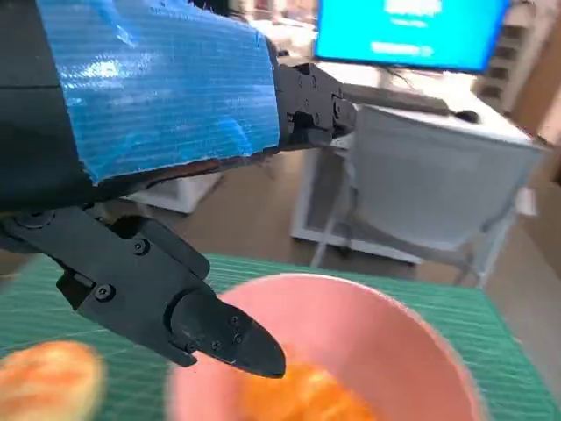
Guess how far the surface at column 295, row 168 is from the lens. 94.0 inches
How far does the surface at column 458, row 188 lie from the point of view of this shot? 35.2 inches
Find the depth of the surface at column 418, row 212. 38.8 inches
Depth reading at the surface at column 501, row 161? 32.2 inches
